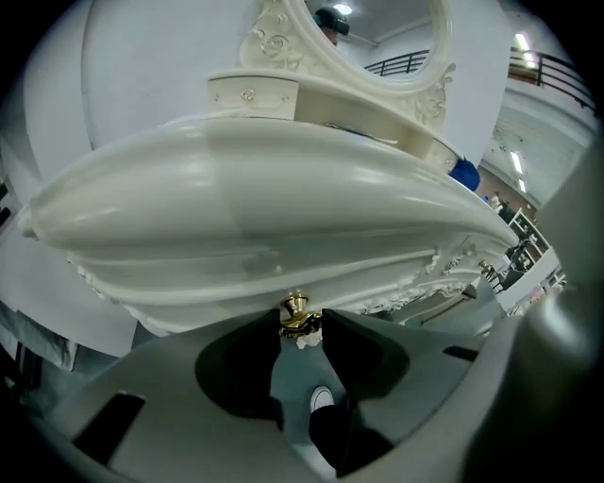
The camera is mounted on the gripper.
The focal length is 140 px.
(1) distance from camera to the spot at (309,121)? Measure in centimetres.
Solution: Looks like 28.2 centimetres.
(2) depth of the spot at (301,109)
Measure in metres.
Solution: 0.241 metres, roughly.
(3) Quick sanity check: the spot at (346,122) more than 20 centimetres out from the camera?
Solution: Yes.
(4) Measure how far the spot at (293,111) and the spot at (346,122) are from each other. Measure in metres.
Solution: It's about 0.170 metres.
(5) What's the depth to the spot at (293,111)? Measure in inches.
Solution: The camera is 8.8 inches from the spot at (293,111).
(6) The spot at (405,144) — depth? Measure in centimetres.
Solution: Close to 31.6 centimetres.
